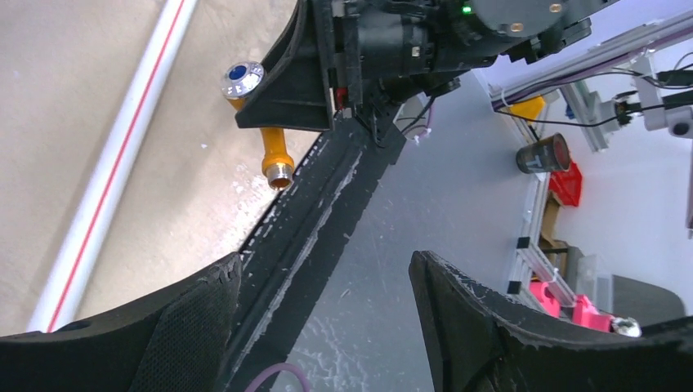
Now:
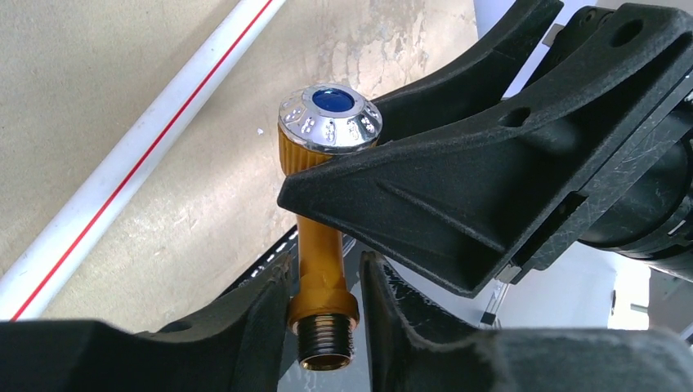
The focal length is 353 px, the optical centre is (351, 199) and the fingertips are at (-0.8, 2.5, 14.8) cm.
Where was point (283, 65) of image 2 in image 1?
[206, 87]
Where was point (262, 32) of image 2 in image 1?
[173, 68]
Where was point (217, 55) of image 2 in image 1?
[137, 101]
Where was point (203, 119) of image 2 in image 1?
[150, 152]
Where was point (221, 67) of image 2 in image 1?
[144, 109]
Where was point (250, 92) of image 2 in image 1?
[183, 119]
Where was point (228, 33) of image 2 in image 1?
[140, 81]
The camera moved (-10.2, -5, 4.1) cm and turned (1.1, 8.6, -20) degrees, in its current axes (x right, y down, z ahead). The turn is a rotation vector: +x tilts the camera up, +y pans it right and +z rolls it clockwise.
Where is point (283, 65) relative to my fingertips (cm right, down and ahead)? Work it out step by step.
In image 1: (206, 87)
Lens distortion: small
Without the rotation = (206, 87) rotated by (-1.1, -8.6, 20) degrees = (193, 32)
Parallax in x = 193 − 283 = -90 px
Pixels from centre = 193 − 351 = -158 px
Depth = (focal length × move right − pixels from centre × move ahead) / parallax = (353 × (-10.2) − (-158) × 4.1) / (-90) = (-3600.6 − (-647.8)) / (-90) = -2952.8 / (-90) = 32.8 cm
Right of the camera = (x − centre x) × depth / focal length = (283 − 351) × 32.8 / 353 = -6.3 cm
Down from the camera = (y − centre y) × depth / focal length = (65 − 199) × 32.8 / 353 = -12.5 cm
Offset = (right, down, depth) − fingertips = (-6.3, -12.5, 32.8) − (-0.8, 2.5, 14.8) = (-5.5, -15.0, 18.0) cm
Between the fingers? no
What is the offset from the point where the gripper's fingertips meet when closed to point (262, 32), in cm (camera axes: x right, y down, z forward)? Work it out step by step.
In image 1: (173, 68)
Lens distortion: small
Without the rotation = (173, 68) rotated by (-1.1, -8.6, 20) degrees = (165, -1)
Parallax in x = 165 − 262 = -97 px
Pixels from centre = 165 − 351 = -186 px
Depth = (focal length × move right − pixels from centre × move ahead) / parallax = (353 × (-10.2) − (-186) × 4.1) / (-97) = (-3600.6 − (-762.6)) / (-97) = -2838 / (-97) = 29.3 cm
Right of the camera ≈ -7.5 cm
Down from the camera ≈ -14.0 cm
Offset = (right, down, depth) − fingertips = (-7.5, -14.0, 29.3) − (-0.8, 2.5, 14.8) = (-6.7, -16.5, 14.5) cm
Between the fingers? no
